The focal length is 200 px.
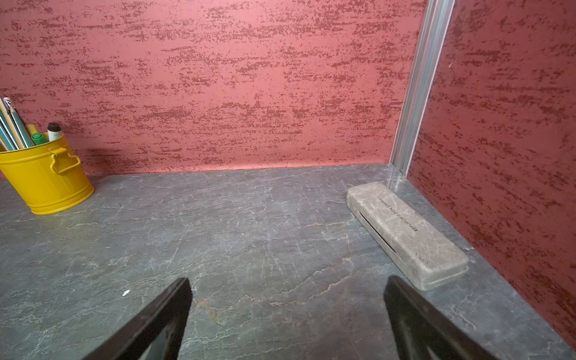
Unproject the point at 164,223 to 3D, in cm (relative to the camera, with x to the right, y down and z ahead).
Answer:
(-20.0, 7.3, 33.7)

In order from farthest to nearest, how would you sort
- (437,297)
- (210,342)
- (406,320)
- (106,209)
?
(106,209), (437,297), (210,342), (406,320)

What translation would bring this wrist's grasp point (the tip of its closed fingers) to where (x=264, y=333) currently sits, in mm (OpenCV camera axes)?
(-21, 94, 105)

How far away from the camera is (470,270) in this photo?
24.5cm

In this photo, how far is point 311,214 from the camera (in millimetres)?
342

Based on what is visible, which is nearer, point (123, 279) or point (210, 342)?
point (210, 342)

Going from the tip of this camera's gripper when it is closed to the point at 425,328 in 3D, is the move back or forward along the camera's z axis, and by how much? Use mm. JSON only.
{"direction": "back", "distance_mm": 25}

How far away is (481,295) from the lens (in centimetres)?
22.0

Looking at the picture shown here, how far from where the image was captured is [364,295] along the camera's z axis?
0.746 feet

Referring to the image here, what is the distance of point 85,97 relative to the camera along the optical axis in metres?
0.423

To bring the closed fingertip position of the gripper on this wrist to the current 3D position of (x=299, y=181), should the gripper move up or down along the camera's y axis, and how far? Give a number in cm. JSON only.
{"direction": "up", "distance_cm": 4.1}

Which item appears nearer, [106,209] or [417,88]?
[106,209]

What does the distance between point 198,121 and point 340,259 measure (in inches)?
15.41

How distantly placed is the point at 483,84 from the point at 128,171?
740 mm

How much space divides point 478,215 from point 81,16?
0.747 m

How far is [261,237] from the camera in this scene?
1.002ft

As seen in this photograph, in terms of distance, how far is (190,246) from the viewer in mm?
295

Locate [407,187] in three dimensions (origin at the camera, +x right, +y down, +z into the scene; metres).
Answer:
(0.238, 0.020, 0.392)

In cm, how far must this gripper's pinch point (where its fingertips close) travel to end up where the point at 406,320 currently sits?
5.0

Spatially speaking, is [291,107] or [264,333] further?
[291,107]

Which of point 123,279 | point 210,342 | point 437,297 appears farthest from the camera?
point 123,279

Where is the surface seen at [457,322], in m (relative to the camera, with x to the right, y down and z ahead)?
(0.171, 0.135, 0.200)

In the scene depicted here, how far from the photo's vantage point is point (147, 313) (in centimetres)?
7.0

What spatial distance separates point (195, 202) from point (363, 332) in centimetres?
32.1

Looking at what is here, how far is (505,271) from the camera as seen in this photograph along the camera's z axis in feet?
0.922

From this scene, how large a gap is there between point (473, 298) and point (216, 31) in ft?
1.731

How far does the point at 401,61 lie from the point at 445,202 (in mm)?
278
